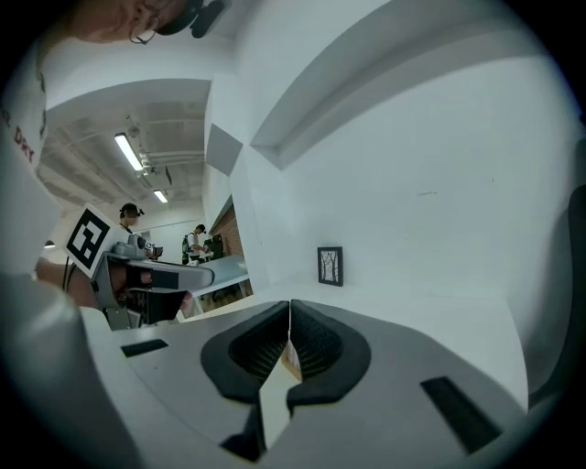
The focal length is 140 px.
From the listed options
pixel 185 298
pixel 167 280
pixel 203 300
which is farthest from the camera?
pixel 203 300

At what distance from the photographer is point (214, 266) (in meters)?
1.47

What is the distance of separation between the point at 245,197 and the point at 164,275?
2.069ft

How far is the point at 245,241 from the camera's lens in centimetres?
85.0

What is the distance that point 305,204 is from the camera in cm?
62.6

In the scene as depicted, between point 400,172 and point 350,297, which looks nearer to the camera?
point 400,172

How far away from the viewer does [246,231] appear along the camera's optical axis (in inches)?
31.10

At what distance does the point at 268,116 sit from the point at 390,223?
0.59 metres

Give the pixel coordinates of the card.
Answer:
[291, 354]

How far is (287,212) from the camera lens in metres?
0.71

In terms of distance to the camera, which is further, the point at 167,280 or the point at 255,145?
the point at 255,145

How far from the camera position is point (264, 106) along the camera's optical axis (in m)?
0.45

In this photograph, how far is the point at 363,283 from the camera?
1.497 feet

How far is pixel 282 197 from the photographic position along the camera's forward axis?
705 millimetres

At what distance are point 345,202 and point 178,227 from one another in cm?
595.9

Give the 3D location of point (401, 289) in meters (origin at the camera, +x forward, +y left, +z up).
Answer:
(0.344, -0.339, -0.173)

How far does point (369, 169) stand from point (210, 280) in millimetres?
478

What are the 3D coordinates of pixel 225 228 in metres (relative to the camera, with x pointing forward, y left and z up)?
(2.368, 1.187, 0.098)
